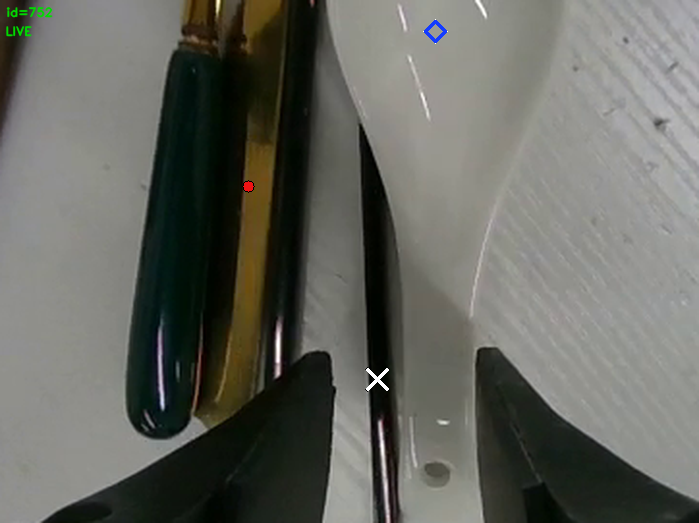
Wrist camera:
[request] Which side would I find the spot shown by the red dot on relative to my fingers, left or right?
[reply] Horizontally, the spot shown by the red dot is offset from the gripper to the left.
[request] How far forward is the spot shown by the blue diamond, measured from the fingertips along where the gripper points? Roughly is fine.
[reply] Along where the gripper points, the separation between its tips and the spot shown by the blue diamond is 5 cm.
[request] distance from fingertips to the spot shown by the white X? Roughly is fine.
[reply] From the fingertips, the distance to the spot shown by the white X comes to 2 cm.
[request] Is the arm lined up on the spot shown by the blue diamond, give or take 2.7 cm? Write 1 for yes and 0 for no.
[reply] 0
